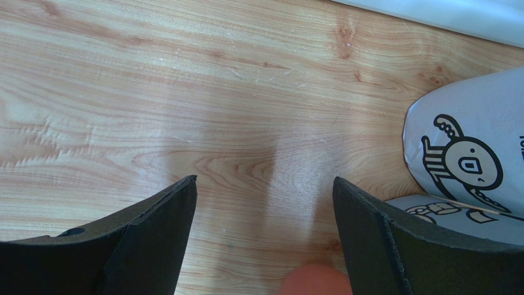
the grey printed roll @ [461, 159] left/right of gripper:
Right.
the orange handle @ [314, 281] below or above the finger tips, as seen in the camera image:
Below.
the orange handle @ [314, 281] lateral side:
Right.
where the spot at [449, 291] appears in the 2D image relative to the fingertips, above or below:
Below.
